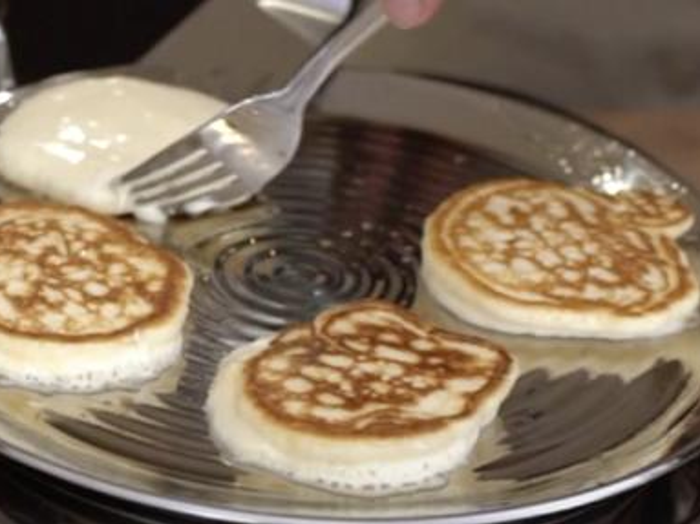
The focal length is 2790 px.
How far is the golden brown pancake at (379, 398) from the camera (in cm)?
81.2
